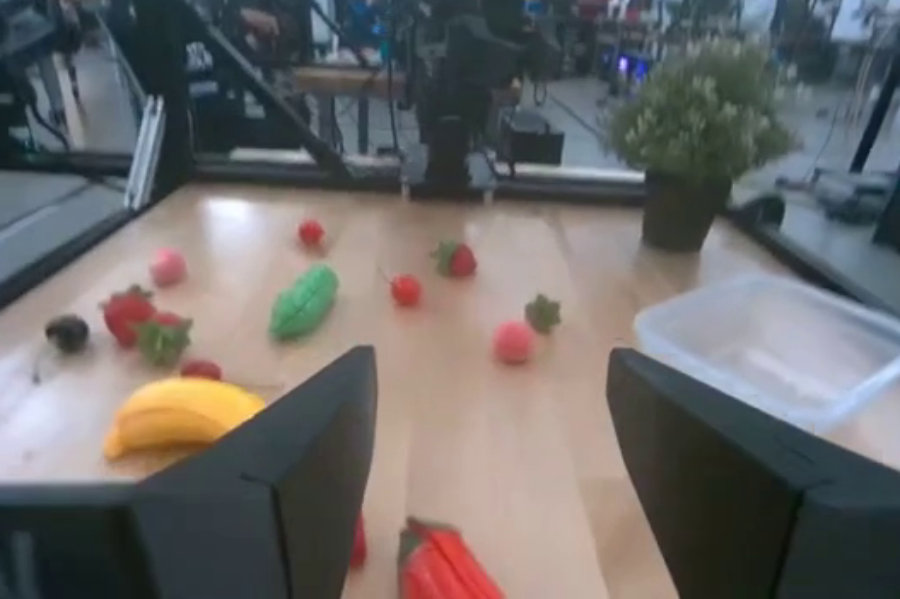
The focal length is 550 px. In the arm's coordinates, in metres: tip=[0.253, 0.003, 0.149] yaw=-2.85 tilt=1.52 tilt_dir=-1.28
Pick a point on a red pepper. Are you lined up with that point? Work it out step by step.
Red pepper: pixel (441, 564)
Going straight down, the gripper lands: below the image
Error right in the image ~ 0.001 m
Error up in the image ~ 0.067 m
Image right, in the arm's axes = (cos(yaw), sin(yaw)) = (cos(-2.85), sin(-2.85)) = (-0.958, -0.287)
Image up, in the arm's axes = (-sin(yaw), cos(yaw)) = (0.287, -0.958)
Move = error right * image right + error up * image up = 0.001 * (-0.958, -0.287) + 0.067 * (0.287, -0.958) = (0.018, -0.064) m
Goal = tip + move = (0.253, 0.003) + (0.018, -0.064) = (0.271, -0.061) m
Distance to move = sqrt(0.018**2 + (-0.064)**2) = 0.066 m
Lined up (within 0.02 m)? 0.066 >= 0.02, so no
